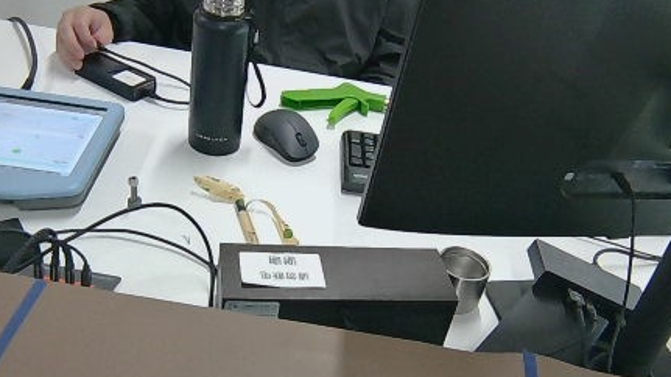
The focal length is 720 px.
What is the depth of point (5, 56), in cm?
108.7
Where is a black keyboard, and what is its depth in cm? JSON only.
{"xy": [357, 144], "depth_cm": 99.5}
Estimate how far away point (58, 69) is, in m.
1.08
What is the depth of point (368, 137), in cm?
101.6
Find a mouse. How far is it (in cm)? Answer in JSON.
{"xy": [281, 130], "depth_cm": 97.7}
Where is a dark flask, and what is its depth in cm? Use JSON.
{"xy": [221, 36], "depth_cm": 85.6}
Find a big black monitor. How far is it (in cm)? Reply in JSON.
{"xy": [606, 8], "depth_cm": 52.9}
